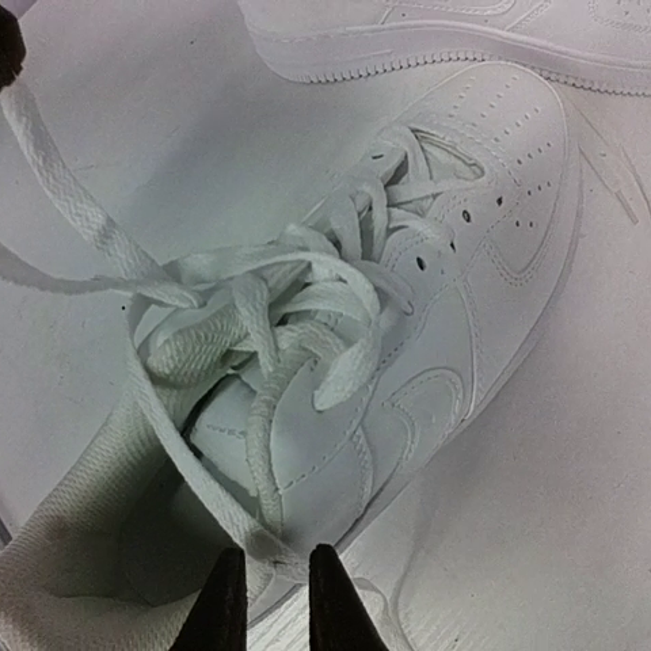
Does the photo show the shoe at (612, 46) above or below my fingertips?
above

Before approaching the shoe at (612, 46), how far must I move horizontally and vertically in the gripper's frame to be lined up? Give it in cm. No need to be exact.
right: 16 centimeters, then up: 14 centimeters

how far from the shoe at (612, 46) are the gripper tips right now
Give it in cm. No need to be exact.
26 centimeters

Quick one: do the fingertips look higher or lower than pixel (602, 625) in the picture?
higher

